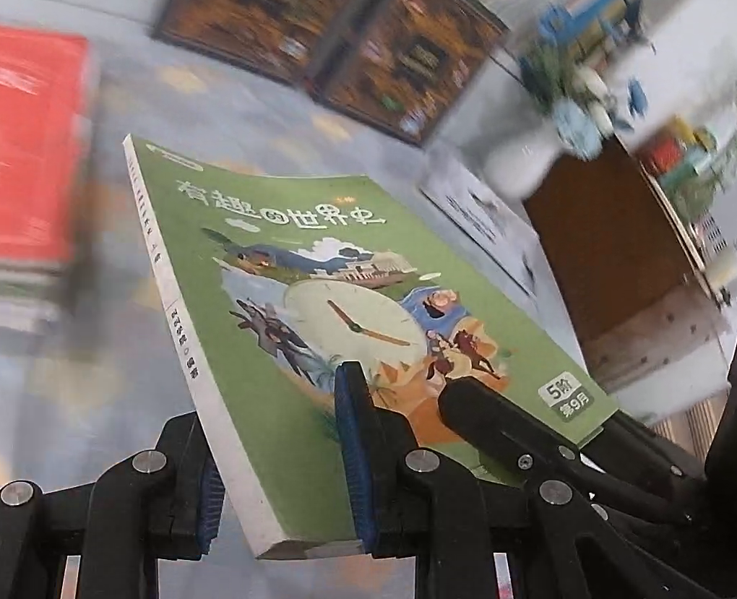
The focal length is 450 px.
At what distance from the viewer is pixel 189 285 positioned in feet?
0.423

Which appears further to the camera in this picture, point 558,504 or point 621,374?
point 621,374

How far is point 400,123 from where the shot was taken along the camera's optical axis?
58.9 centimetres

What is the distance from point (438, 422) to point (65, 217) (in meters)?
0.213

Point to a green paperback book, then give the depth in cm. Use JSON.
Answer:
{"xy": [324, 287], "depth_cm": 18.8}

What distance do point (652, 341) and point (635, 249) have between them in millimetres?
395

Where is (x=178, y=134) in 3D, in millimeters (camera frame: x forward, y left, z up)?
(351, 167, 148)

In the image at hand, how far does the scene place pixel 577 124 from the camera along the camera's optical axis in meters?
0.585

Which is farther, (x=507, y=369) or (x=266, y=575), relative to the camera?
(x=266, y=575)

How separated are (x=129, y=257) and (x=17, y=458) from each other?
0.508 feet

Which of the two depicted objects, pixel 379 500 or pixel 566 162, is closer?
pixel 379 500

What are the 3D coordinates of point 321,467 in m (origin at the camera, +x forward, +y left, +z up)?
(0.103, 0.010, -0.041)

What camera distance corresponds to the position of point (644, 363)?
46.80 inches

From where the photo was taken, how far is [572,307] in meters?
0.720

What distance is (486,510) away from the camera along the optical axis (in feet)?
0.240

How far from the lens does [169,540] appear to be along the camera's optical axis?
0.064 m

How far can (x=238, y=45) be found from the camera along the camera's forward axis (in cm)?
43.9

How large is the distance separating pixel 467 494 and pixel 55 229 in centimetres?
22.8
